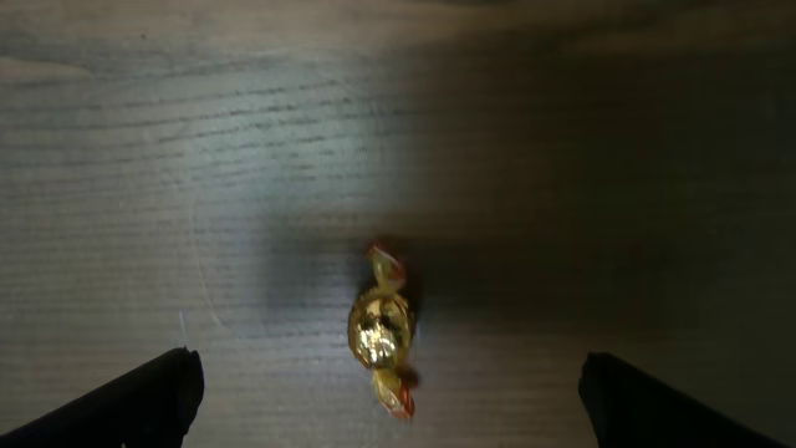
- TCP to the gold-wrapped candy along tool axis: 0.8 inches
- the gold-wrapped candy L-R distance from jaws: Left 0.2 inches
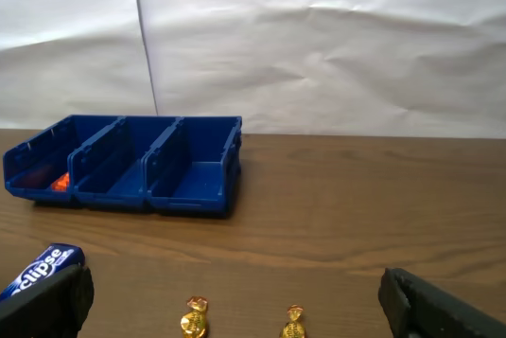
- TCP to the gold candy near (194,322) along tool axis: 3.8 inches
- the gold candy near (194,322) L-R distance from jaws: Left 1.6 inches
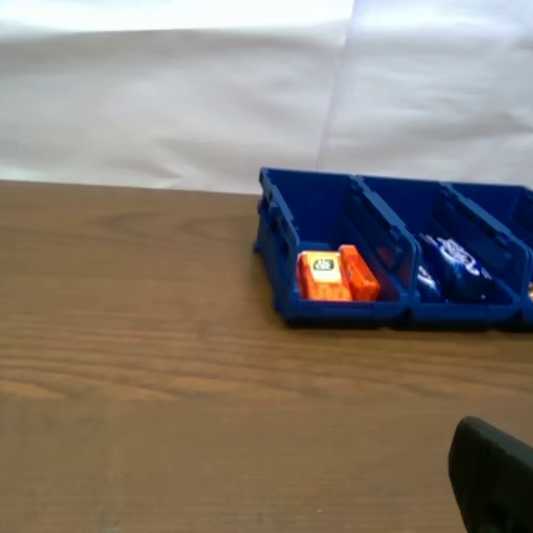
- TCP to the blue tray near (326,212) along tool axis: 16.3 inches
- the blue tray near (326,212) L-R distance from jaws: Right 3.8 inches
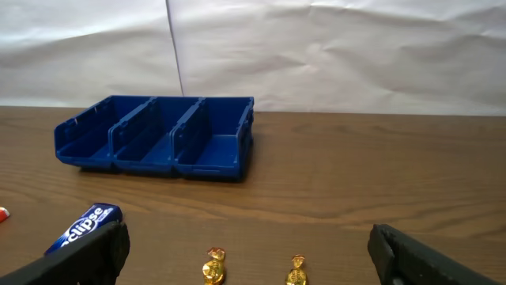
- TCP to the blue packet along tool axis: 6.3 inches
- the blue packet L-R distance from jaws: Left 7.2 inches
